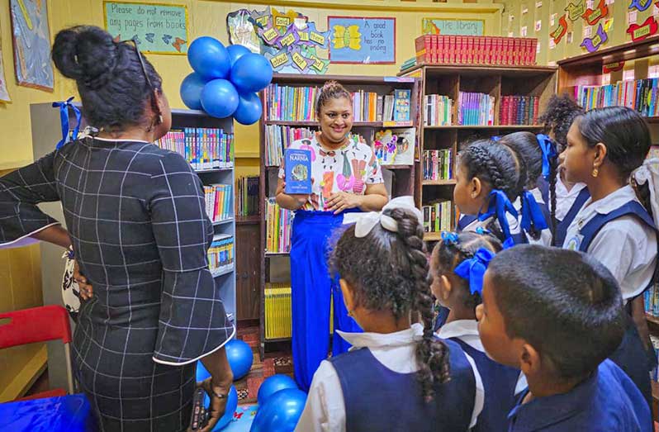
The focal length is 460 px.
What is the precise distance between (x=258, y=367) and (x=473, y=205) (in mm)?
2022

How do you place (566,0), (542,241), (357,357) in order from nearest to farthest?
1. (357,357)
2. (542,241)
3. (566,0)

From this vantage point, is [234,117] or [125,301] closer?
[125,301]

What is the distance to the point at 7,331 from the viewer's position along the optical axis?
1681 mm

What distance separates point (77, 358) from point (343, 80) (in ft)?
8.57

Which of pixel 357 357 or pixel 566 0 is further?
pixel 566 0

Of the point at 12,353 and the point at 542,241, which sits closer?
the point at 542,241

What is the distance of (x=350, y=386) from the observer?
0.89m

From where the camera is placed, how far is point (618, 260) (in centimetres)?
134

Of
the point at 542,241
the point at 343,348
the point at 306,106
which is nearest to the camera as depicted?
the point at 542,241

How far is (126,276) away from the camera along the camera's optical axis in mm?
1047

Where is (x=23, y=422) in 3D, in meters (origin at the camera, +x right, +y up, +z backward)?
(-0.94, -0.63, -1.42)

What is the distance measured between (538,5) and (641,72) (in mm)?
1407

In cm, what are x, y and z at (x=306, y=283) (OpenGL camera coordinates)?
(-12, -37, -250)

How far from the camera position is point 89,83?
1007mm

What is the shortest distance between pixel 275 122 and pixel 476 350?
2313mm

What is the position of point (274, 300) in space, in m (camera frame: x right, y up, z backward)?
(-0.37, -0.57, -3.15)

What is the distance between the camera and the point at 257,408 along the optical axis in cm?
258

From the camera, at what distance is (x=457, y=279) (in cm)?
129

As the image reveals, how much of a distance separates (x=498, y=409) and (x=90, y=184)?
111 cm

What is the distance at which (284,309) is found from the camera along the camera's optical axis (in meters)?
3.17

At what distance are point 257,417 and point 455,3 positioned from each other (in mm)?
4052

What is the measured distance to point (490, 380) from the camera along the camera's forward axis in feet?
3.90
